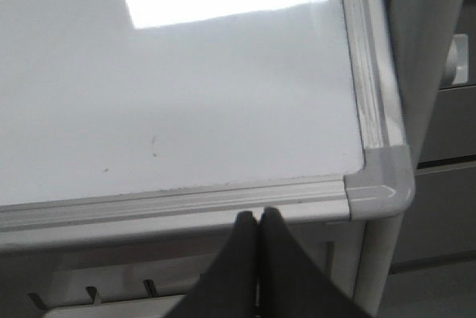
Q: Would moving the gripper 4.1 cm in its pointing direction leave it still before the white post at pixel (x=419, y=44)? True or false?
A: True.
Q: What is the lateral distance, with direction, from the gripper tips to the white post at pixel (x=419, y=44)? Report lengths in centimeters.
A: 7.0 cm to the right.
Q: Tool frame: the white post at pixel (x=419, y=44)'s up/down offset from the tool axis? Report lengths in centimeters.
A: 4.6 cm up.
